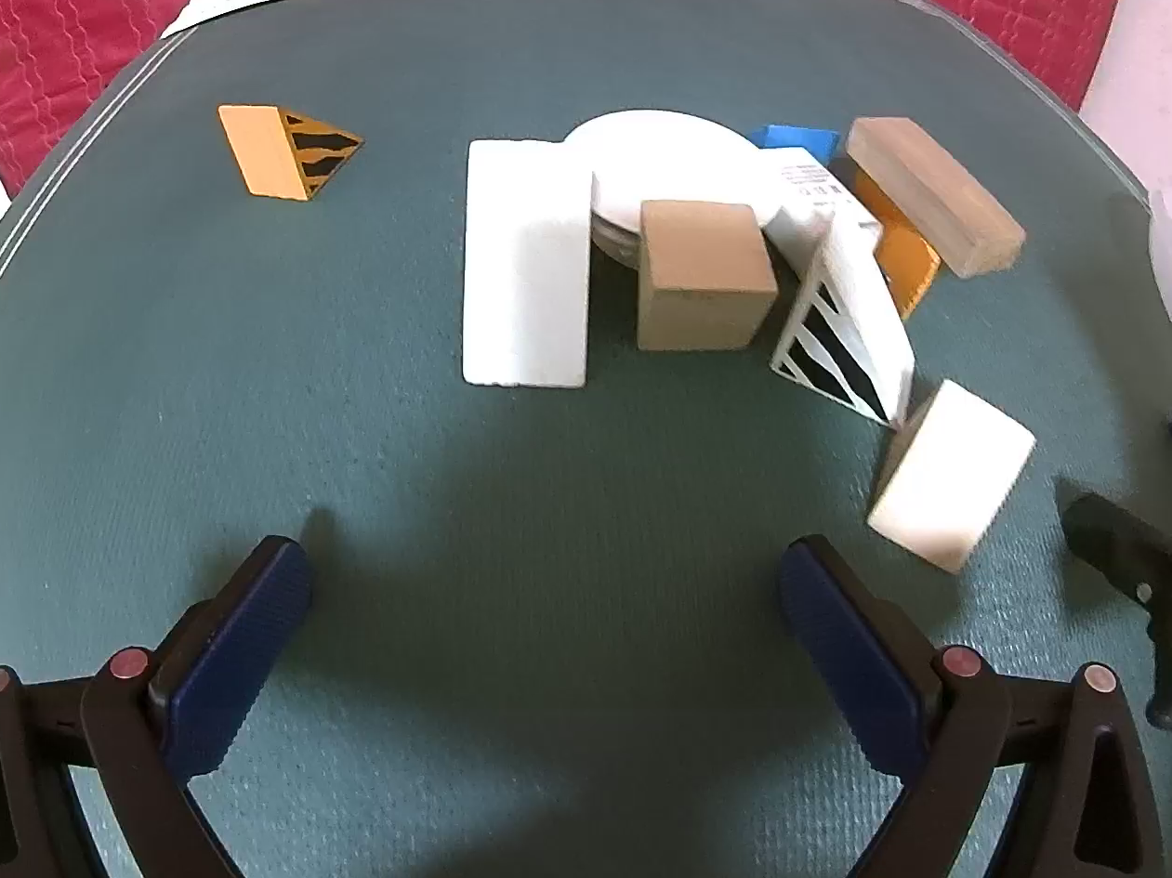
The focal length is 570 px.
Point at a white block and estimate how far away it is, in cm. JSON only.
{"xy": [525, 296], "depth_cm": 13.4}
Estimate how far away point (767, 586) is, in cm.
11.0
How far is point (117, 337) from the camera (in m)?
0.152
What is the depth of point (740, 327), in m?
0.133
